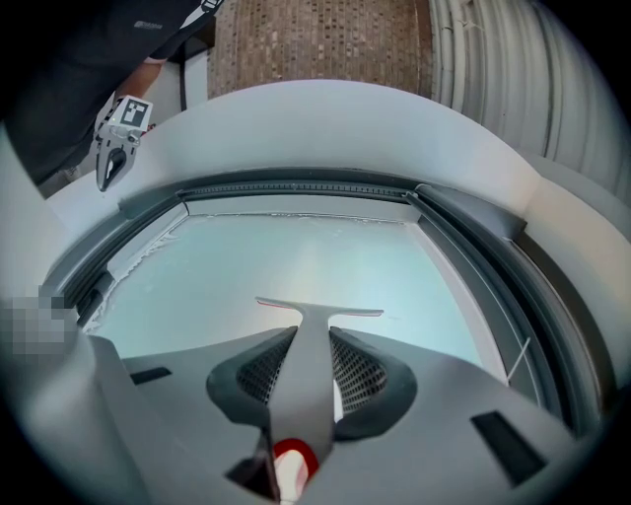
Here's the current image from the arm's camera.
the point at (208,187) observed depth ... 0.379 m.
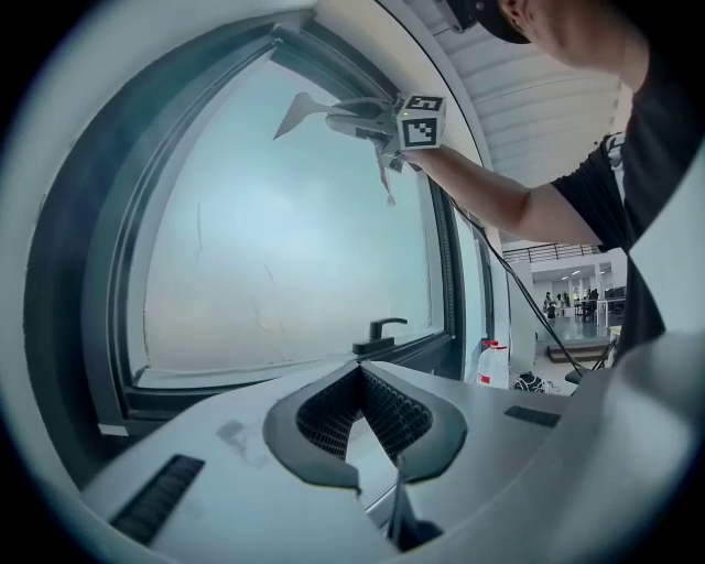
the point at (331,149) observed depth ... 0.356 m.
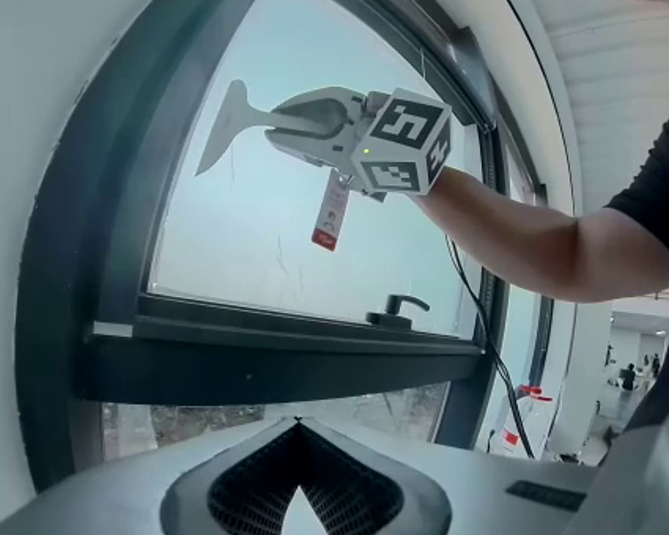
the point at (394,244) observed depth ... 0.491 m.
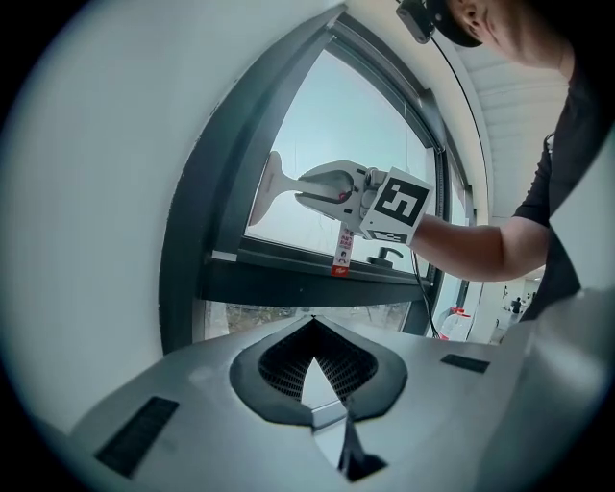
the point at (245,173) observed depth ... 0.180 m.
